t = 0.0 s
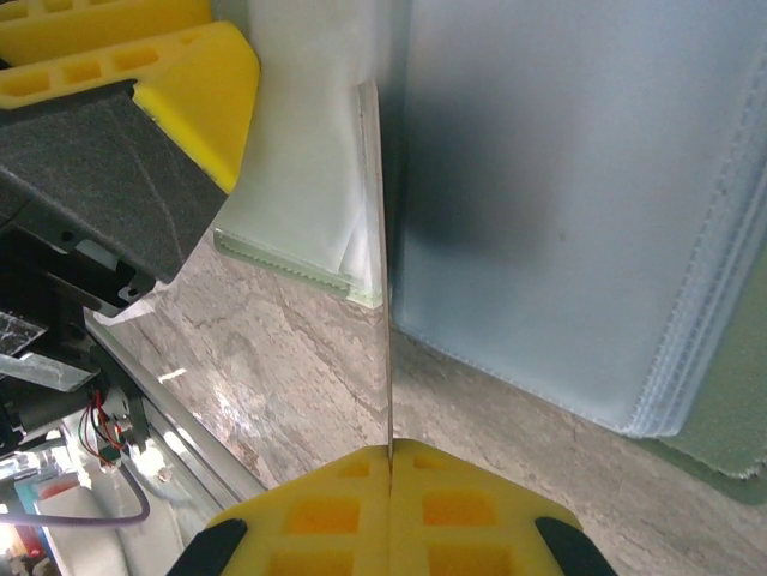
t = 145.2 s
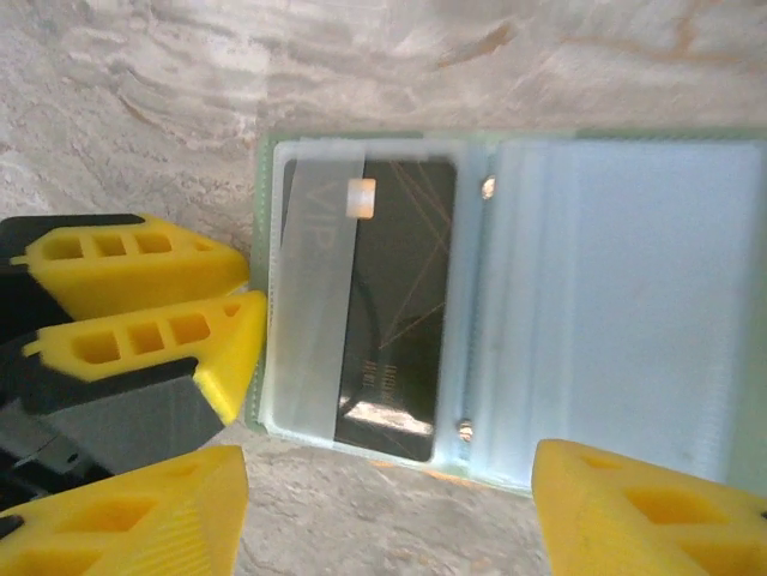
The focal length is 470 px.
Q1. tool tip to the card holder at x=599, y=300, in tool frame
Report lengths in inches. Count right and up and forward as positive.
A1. [+2.2, +0.6, +1.6]

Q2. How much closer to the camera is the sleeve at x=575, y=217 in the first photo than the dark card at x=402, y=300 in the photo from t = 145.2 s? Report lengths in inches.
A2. 1.8

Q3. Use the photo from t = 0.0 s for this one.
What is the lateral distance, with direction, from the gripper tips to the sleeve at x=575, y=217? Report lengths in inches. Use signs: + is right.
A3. +1.4

